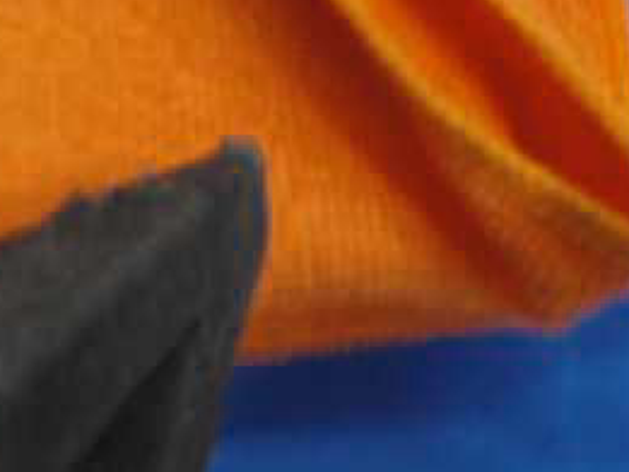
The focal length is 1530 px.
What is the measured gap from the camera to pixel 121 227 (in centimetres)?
12.2

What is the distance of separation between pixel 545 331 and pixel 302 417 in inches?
1.40

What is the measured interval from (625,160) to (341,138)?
39mm

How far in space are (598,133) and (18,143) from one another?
0.079m

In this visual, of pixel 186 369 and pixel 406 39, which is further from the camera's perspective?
pixel 406 39

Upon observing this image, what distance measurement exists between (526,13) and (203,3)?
48mm

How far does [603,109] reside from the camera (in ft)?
0.632

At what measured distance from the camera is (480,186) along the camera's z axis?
196 millimetres

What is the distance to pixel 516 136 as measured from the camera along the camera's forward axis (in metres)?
0.199

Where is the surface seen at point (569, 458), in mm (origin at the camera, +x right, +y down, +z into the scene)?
(34, 30, 207)

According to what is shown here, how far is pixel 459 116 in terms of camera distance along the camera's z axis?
7.69 inches

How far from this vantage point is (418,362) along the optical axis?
0.698 feet

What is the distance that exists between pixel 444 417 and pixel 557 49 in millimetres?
53

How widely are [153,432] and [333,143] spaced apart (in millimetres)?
80

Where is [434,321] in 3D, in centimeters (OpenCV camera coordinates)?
(1.6, 1.1, 20.0)

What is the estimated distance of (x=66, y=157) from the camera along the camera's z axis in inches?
8.36

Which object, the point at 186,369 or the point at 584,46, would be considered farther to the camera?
the point at 584,46

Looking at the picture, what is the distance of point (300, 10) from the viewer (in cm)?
21.1

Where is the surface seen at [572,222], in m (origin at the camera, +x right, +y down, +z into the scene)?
(0.033, -0.002, 0.193)

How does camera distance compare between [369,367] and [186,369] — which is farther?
[369,367]

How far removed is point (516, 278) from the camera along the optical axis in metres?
0.197
